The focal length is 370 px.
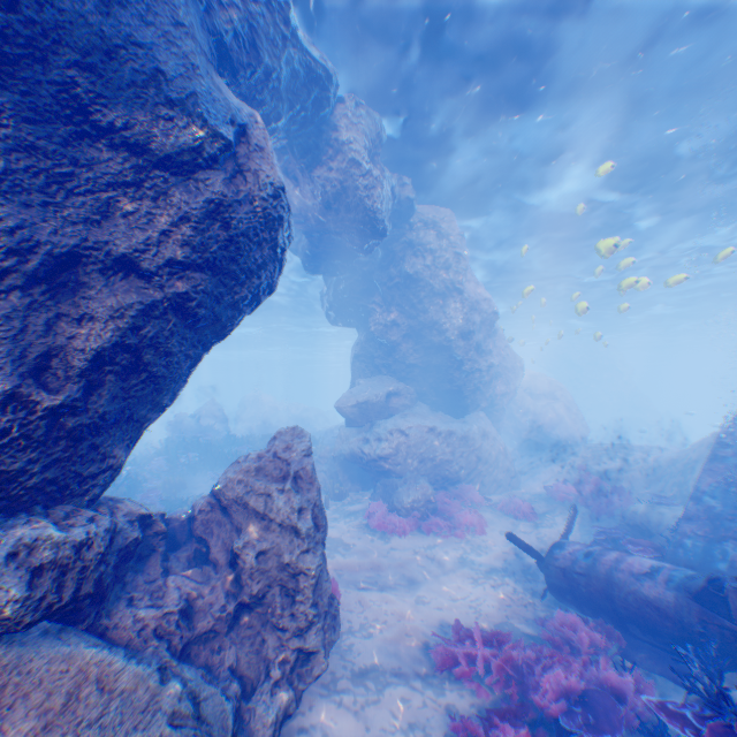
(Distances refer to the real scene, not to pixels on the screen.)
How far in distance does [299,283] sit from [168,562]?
22.7 m

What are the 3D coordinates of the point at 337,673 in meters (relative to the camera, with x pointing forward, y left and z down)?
(6.20, 0.51, 5.12)

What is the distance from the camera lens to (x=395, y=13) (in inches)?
325

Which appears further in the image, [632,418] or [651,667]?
[632,418]

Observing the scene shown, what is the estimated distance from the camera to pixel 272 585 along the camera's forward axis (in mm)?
5699

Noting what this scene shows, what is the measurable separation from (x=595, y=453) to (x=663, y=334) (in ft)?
126

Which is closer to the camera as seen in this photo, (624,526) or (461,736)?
(461,736)

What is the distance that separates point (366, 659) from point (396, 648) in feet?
2.40

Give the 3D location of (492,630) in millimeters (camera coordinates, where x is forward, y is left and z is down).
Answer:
(7367, -2475, 5238)

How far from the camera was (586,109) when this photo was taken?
10953mm

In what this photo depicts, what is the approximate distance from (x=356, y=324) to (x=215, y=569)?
14285 millimetres

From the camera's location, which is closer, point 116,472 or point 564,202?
point 116,472

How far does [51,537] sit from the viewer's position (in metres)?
3.67

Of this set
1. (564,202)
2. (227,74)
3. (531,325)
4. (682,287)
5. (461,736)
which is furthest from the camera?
(531,325)

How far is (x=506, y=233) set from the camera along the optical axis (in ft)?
61.6

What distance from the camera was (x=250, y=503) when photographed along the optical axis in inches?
241

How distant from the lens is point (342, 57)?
9.30 m

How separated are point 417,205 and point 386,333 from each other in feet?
18.9

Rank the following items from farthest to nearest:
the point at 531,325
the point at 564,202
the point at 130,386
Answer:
the point at 531,325, the point at 564,202, the point at 130,386

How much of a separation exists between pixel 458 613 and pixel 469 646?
65.9 inches

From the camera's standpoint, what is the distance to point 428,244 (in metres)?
15.5

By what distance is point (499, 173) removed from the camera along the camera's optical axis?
13938 millimetres

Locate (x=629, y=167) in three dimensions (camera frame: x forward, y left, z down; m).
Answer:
(13.59, -9.62, -7.41)
